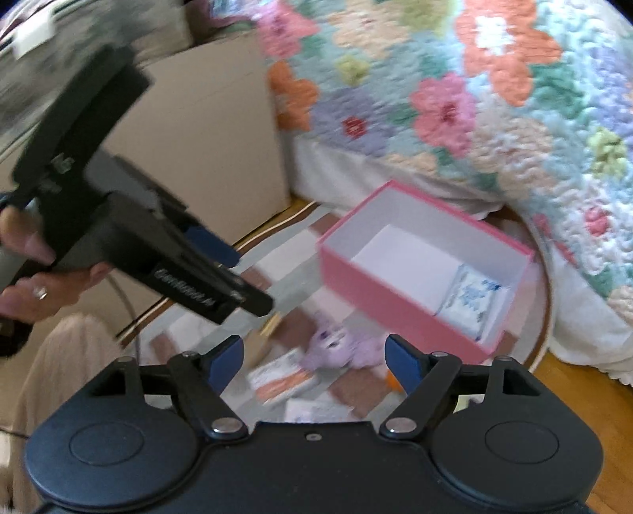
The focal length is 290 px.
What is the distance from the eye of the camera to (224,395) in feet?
1.264

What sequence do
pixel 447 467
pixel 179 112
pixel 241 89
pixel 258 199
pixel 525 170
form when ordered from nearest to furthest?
pixel 447 467, pixel 525 170, pixel 179 112, pixel 241 89, pixel 258 199

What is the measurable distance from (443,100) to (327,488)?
0.520 metres

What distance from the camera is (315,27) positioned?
1.268 feet

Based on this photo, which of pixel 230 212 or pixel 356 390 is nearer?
pixel 356 390

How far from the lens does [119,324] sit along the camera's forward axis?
45.2cm

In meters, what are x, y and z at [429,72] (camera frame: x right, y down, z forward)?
(0.195, -0.337, 0.382)

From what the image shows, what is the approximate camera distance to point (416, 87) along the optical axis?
41.4cm

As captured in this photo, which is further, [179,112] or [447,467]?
[179,112]

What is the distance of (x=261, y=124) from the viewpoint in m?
0.460

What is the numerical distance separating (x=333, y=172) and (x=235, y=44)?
1.039 ft

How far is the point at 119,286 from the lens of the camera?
41.9 centimetres

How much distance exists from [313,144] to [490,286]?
0.423 meters

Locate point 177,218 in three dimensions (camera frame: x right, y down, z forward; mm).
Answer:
(-102, -41, 203)

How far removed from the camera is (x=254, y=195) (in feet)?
1.779

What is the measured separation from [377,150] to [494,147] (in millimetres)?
231

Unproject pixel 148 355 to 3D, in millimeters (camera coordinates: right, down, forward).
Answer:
(-277, 139, 430)

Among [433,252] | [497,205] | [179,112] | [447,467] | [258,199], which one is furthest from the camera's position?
[258,199]

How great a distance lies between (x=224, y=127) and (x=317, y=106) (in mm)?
181

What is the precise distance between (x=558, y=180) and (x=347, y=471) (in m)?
0.401

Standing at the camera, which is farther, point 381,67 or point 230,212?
point 230,212

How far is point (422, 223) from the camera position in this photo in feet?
1.627

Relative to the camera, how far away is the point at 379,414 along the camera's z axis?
354mm
